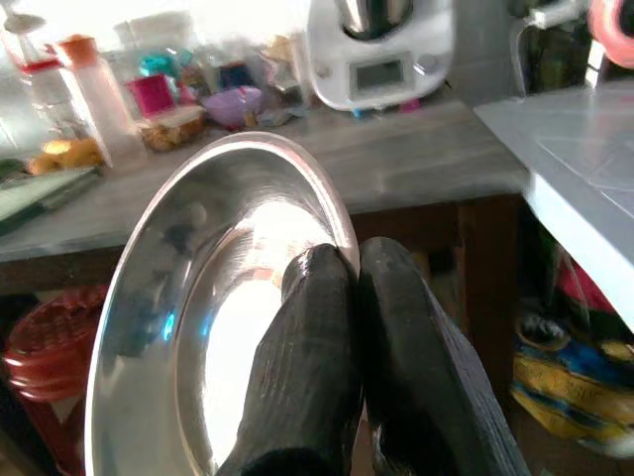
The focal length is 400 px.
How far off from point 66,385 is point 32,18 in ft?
3.04

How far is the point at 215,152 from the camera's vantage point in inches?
5.94

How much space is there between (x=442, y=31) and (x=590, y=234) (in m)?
0.58

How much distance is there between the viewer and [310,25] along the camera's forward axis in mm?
822

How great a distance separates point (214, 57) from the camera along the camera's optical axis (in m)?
1.03

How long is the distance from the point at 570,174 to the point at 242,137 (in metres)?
0.36

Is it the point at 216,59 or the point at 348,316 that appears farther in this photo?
the point at 216,59

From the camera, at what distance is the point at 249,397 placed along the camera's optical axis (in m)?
0.06

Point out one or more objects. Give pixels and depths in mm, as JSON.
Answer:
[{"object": "metal bowl", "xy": [197, 307], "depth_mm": 191}]

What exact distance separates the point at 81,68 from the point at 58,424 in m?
0.78

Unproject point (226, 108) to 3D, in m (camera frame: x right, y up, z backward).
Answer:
(-0.206, 0.282, -0.906)

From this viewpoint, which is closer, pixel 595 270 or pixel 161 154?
pixel 595 270

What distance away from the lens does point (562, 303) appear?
2.712 ft

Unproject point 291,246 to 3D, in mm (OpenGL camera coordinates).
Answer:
(-10, -5, -157)

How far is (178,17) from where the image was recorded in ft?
3.31

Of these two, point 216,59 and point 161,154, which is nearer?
point 161,154

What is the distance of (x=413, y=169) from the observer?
48.2 centimetres

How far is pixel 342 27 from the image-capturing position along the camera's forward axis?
804 mm
